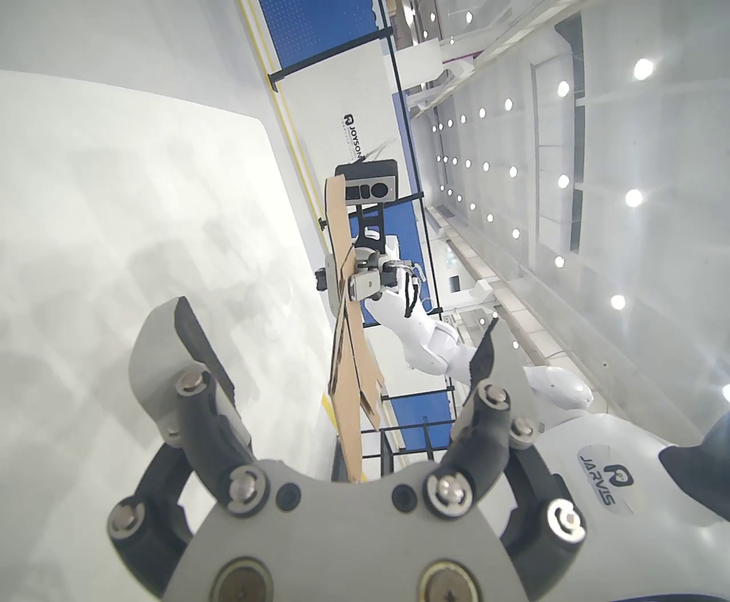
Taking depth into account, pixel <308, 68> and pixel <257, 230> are 2.8 meters apart.
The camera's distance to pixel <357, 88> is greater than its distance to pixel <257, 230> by 1.9 meters.
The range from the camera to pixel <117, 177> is 0.2 meters.
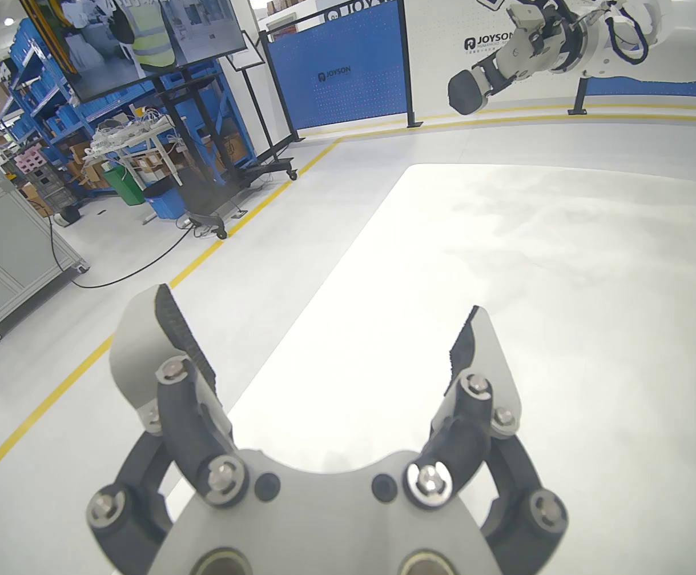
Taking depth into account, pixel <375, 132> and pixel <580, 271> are 3.2 meters apart.
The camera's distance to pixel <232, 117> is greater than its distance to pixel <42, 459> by 1.7 meters.
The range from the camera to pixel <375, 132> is 3.1 meters.
